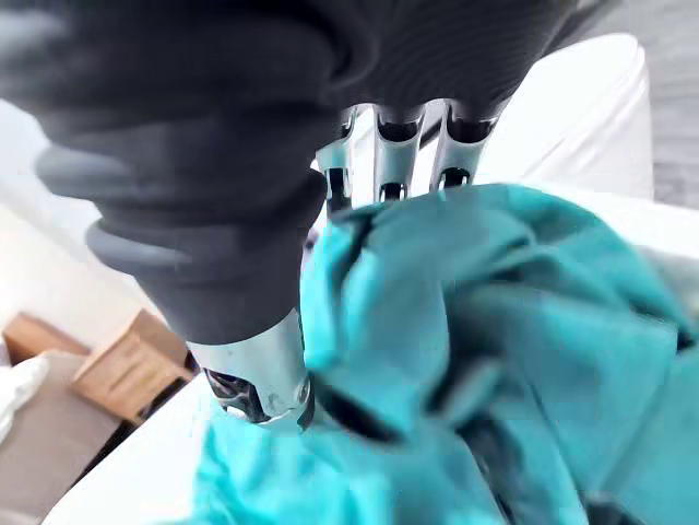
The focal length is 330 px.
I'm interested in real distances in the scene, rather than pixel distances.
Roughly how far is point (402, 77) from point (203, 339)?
73 millimetres

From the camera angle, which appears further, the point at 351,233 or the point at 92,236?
the point at 351,233

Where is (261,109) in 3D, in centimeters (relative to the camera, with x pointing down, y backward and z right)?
(-2.6, -5.1, -1.2)

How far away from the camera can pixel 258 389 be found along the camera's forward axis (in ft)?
0.260

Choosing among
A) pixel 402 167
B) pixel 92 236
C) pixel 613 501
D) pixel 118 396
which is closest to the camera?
pixel 92 236

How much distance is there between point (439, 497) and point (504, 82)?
0.114 metres

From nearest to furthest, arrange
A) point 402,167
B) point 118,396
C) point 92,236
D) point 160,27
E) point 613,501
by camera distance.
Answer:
point 160,27 < point 92,236 < point 613,501 < point 402,167 < point 118,396

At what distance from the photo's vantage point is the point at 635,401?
0.318 feet

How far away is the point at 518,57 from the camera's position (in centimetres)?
7.0

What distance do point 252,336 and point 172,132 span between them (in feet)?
0.149

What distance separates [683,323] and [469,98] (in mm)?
99

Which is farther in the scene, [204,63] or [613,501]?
[613,501]

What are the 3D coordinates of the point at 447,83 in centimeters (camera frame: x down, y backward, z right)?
(-4.3, -7.5, 2.4)

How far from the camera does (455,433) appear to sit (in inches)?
4.20

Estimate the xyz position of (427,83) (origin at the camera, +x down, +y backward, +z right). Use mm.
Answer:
(-43, -74, 20)

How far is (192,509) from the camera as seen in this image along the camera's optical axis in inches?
5.65

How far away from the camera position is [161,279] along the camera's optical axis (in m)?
0.062

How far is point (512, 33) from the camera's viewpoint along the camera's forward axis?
6.3 cm

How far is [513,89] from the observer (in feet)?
0.280

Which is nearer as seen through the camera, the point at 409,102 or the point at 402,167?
the point at 409,102

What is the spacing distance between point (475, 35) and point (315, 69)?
34 millimetres

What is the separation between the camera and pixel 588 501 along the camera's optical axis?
0.320 ft

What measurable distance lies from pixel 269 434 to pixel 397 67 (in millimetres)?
112
